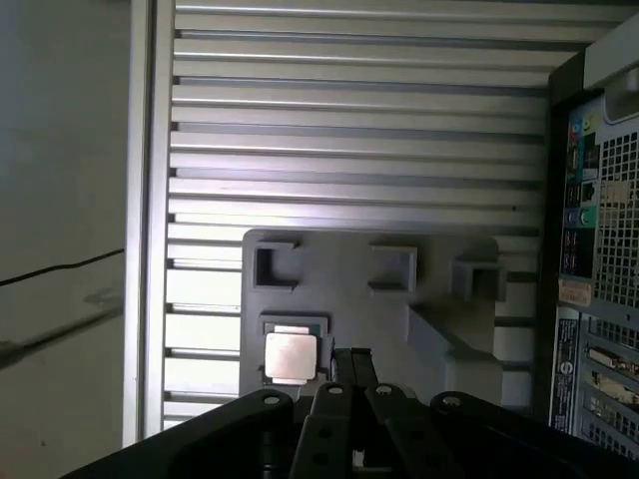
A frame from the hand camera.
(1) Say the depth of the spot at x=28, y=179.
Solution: 119.7 centimetres
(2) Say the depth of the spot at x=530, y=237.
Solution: 33.8 centimetres
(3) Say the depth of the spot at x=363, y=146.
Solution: 33.8 centimetres
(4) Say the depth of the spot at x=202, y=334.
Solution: 34.8 centimetres
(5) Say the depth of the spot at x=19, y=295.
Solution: 119.7 centimetres
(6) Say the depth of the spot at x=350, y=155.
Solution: 34.1 centimetres
